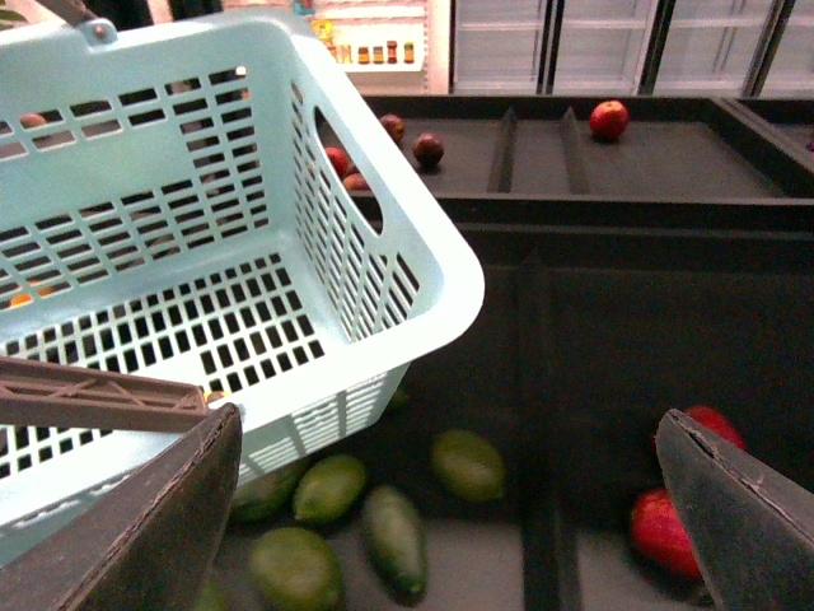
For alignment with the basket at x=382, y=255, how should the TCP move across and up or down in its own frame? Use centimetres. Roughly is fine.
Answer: left by 2 cm; down by 5 cm
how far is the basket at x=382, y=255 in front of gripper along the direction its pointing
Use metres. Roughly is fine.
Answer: about 0.20 m
